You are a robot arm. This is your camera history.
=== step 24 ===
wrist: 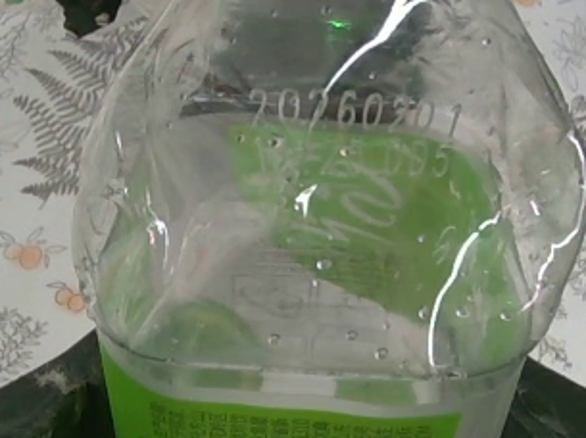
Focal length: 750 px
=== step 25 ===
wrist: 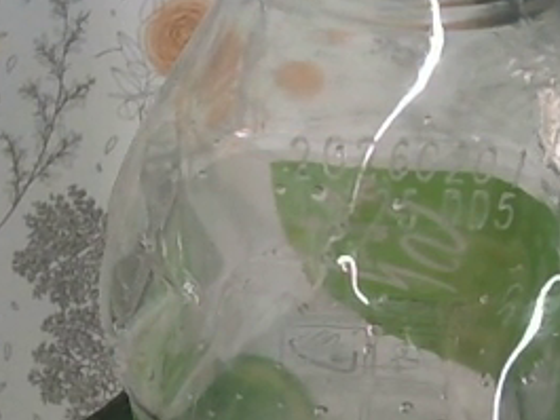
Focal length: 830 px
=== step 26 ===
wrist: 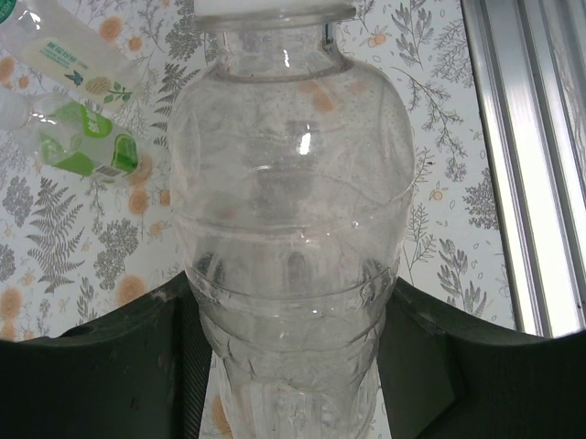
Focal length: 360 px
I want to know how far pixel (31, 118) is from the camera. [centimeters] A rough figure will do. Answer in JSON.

{"answer_cm": 31}

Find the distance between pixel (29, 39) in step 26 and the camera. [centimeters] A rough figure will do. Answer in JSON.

{"answer_cm": 33}

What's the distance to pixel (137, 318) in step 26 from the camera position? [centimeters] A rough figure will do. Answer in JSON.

{"answer_cm": 8}

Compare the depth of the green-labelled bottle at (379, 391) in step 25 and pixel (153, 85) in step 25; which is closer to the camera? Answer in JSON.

{"answer": "green-labelled bottle at (379, 391) in step 25"}

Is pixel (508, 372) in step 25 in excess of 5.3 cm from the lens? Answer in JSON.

{"answer": true}

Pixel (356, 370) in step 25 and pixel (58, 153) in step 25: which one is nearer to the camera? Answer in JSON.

{"answer": "pixel (356, 370) in step 25"}

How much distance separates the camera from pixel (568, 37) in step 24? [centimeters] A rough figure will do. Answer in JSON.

{"answer_cm": 48}

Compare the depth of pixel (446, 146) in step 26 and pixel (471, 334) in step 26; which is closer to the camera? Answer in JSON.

{"answer": "pixel (471, 334) in step 26"}

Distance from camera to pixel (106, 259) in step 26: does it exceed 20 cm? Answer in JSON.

{"answer": true}

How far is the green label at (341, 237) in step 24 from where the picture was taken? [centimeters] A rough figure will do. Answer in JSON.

{"answer_cm": 7}

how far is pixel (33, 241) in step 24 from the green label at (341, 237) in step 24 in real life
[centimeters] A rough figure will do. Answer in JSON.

{"answer_cm": 35}

